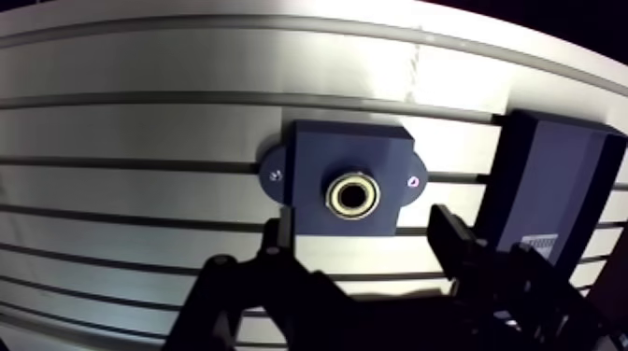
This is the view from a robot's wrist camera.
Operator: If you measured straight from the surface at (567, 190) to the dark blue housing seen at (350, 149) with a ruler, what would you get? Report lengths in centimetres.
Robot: Close to 22.3 cm.
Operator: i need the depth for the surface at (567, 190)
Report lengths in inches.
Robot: It's 10.4 in away.
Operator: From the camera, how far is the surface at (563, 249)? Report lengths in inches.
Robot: Depth: 11.7 in.
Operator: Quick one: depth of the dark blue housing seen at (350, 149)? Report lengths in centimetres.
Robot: Depth: 21.8 cm.
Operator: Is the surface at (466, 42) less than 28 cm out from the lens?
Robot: yes
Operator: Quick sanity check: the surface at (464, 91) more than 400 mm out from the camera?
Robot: no
